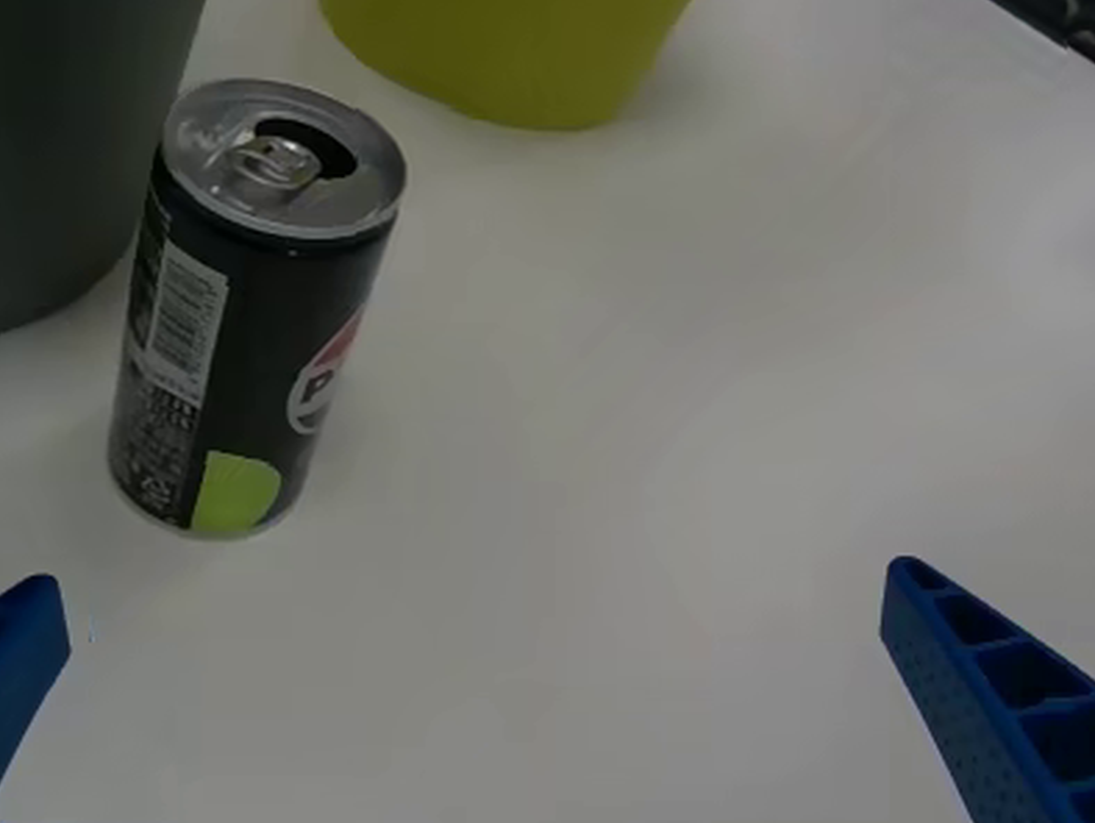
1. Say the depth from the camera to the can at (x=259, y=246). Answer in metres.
0.212
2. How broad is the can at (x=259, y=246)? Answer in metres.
0.050
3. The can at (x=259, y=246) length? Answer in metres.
0.110
